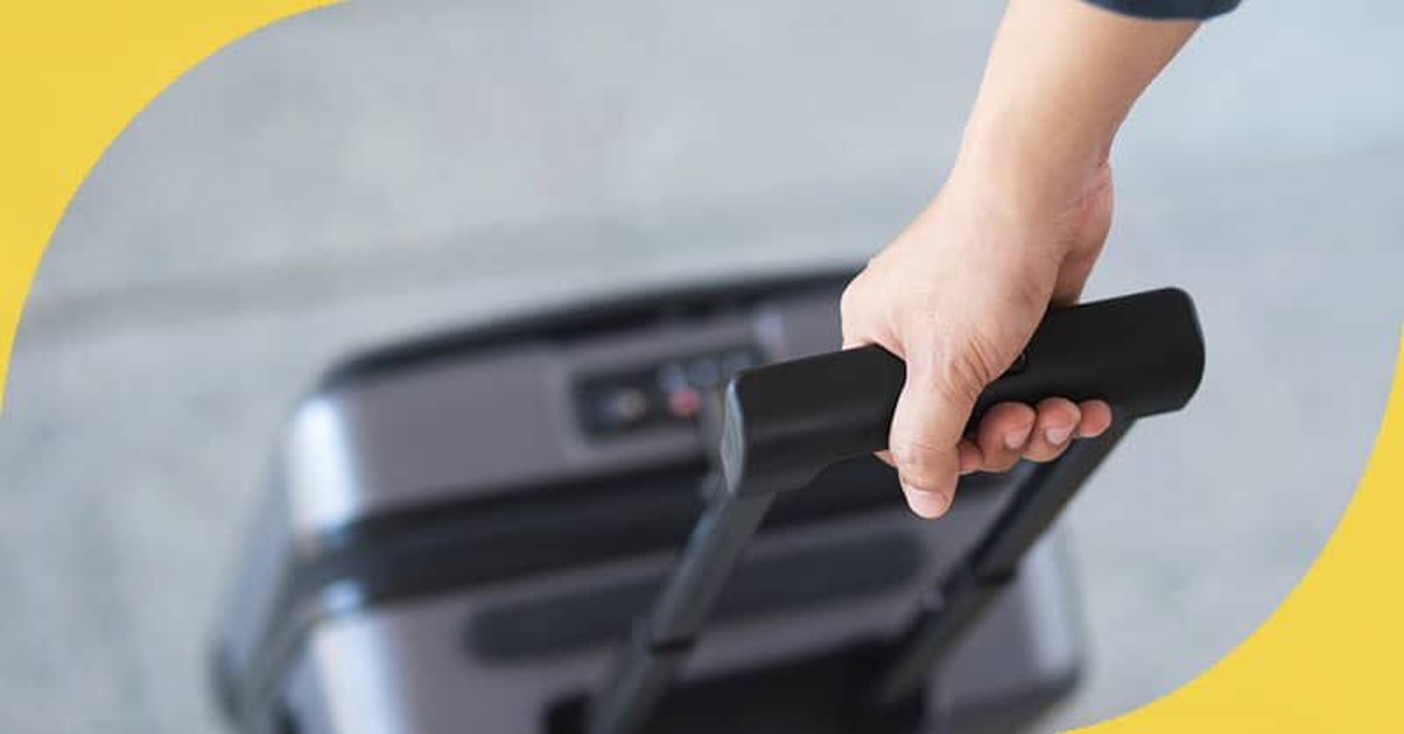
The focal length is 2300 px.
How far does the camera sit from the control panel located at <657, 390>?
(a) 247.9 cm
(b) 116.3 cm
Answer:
(b)
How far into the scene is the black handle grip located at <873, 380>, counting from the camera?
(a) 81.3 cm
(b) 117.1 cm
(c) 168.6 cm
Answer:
(a)
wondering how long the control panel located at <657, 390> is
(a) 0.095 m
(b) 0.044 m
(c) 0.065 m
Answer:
(a)
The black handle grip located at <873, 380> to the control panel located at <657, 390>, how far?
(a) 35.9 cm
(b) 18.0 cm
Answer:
(a)
